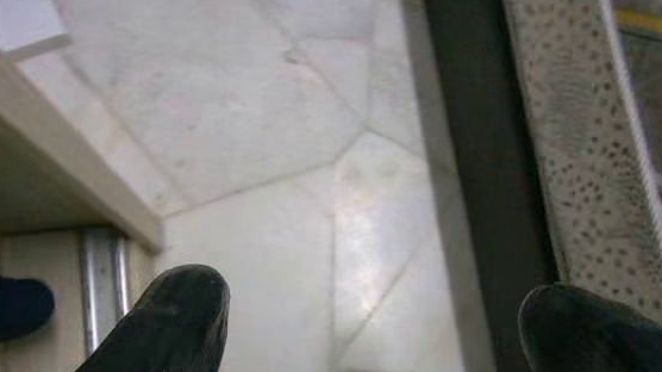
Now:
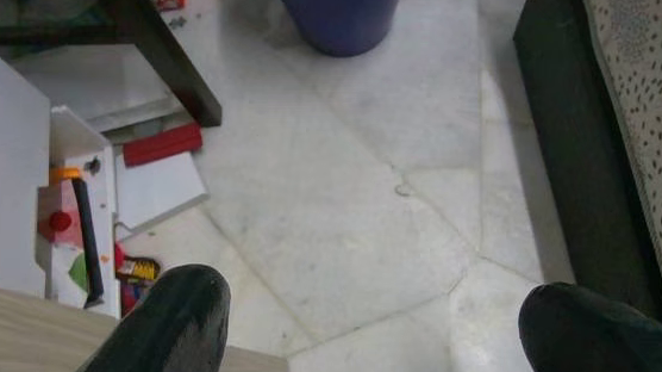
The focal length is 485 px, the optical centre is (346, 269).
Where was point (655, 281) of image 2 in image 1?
[524, 126]
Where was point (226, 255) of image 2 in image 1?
[92, 108]
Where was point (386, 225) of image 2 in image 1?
[273, 91]
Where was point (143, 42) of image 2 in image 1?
out of view
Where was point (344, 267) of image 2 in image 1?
[227, 129]
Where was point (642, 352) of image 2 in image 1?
on the gripper
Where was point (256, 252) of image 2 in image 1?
[127, 107]
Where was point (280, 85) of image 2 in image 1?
out of view
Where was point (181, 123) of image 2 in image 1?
out of view
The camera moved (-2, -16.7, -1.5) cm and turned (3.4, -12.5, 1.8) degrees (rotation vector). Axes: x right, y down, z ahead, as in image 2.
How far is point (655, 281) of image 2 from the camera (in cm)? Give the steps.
Match in image 1: (524, 126)
Lens distortion: small
With the camera's turn undone = (524, 126) rotated by (-3.4, 12.5, -1.8) degrees = (647, 135)
Disparity in y = 135 - 281 = -146 px
Pixels from centre = 135 - 269 = -134 px
Depth = (focal length × move down - pixels from centre × move ahead) / disparity = (485 × (-16.7) - (-134) × (-1.5)) / (-146) = (-8099.5 - 201) / (-146) = -8300.5 / (-146) = 56.9 cm
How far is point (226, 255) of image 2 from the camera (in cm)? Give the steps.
Match in image 1: (92, 108)
Lens distortion: small
With the camera's turn undone = (92, 108) rotated by (-3.4, 12.5, -1.8) degrees = (214, 157)
Disparity in y = 157 - 255 = -98 px
Pixels from centre = 157 - 269 = -112 px
Depth = (focal length × move down - pixels from centre × move ahead) / disparity = (485 × (-16.7) - (-112) × (-1.5)) / (-98) = (-8099.5 - 168) / (-98) = -8267.5 / (-98) = 84.4 cm
